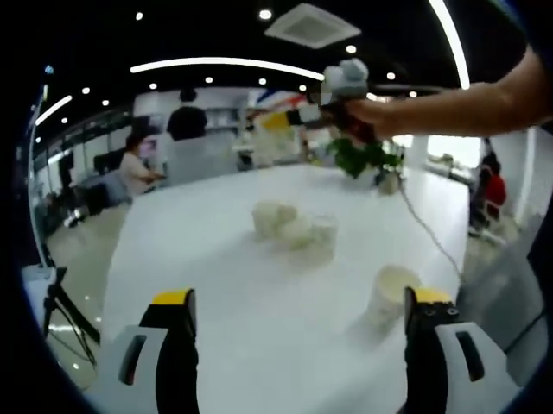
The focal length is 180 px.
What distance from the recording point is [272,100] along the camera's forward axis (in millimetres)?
4954

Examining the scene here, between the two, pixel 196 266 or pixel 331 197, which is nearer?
pixel 196 266

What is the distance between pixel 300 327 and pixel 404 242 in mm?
370

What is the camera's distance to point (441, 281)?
293 millimetres

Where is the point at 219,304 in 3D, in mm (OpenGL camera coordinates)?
(-127, -159, -269)

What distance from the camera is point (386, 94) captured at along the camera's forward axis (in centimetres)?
433.7

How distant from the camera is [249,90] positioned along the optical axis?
174.23 inches

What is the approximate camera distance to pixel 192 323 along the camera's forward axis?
0.077 m

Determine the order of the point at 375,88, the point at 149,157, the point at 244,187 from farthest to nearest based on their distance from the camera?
the point at 375,88 → the point at 149,157 → the point at 244,187

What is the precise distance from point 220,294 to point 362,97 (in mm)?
418

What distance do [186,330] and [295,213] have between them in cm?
40.3

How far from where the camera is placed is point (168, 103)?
3.262 metres

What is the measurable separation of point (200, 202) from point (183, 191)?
0.253m

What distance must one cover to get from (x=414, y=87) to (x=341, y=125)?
5044 mm

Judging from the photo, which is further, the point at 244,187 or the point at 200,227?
the point at 244,187

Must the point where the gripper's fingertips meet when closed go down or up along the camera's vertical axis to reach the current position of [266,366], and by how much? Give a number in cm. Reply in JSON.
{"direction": "down", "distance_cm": 15.3}

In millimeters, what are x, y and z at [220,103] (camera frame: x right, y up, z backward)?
(-1993, 2953, -4071)

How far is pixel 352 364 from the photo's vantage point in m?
0.176

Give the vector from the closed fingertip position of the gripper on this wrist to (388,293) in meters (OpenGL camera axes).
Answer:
(0.125, -0.056, -0.077)

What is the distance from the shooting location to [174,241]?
1.387 ft

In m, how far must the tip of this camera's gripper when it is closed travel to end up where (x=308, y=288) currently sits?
0.213

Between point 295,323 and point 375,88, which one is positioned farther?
point 375,88

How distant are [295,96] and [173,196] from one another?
600.3 cm

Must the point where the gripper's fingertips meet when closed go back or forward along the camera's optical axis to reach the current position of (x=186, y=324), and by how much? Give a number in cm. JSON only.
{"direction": "back", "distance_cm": 5.8}

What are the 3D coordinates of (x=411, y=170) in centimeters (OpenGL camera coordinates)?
(119.4, 42.7, -157.7)

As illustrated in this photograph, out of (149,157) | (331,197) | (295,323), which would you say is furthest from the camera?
(149,157)

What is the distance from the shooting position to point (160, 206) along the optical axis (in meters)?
0.637
